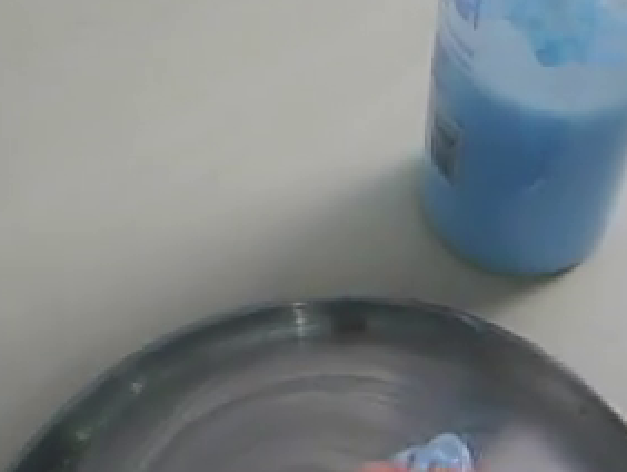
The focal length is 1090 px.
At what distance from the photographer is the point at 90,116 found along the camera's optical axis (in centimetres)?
52.3

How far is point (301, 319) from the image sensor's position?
0.436 meters

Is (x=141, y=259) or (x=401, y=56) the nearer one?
(x=141, y=259)

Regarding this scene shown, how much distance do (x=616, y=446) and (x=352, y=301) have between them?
0.117 metres

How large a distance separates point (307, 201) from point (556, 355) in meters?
0.130

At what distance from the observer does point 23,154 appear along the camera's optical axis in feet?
1.676

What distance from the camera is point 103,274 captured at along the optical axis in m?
0.468

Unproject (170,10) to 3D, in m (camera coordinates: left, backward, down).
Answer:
(0.071, -0.563, -0.113)

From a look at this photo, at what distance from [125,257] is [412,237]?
12.2cm

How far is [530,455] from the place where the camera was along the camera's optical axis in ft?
1.318

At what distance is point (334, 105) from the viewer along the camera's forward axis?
0.519 m

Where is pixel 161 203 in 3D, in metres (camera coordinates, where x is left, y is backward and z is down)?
(0.066, -0.489, -0.014)

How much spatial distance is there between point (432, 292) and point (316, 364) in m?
0.060

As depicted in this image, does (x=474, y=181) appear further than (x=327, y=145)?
No

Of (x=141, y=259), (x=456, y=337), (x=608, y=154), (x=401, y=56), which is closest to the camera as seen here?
(x=608, y=154)

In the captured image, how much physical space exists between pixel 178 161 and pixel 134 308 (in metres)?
0.079

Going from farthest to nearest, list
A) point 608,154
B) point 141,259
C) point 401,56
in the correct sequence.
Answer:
point 401,56
point 141,259
point 608,154

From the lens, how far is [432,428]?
412 millimetres

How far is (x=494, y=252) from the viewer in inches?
17.54

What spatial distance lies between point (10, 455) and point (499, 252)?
205mm

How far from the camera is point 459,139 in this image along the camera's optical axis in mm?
408

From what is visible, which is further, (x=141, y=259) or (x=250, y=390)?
(x=141, y=259)

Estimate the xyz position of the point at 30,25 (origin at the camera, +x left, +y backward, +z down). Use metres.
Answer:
(0.138, -0.560, -0.103)
